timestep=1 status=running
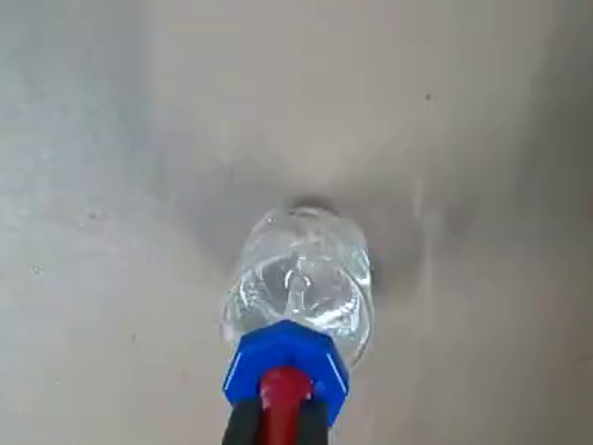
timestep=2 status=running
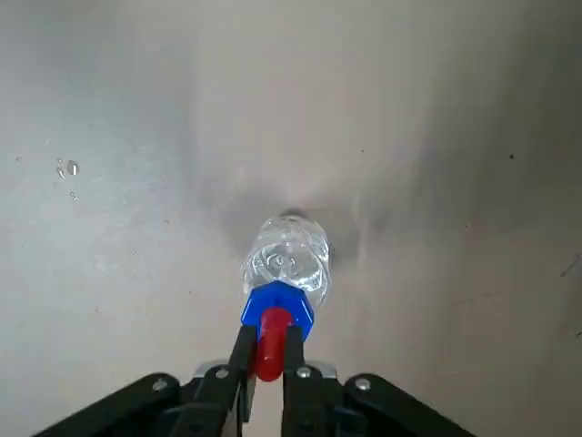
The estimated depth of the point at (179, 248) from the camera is 11 in.
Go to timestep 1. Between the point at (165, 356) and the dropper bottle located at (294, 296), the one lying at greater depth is the point at (165, 356).
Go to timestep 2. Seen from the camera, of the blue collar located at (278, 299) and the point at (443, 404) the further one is the point at (443, 404).
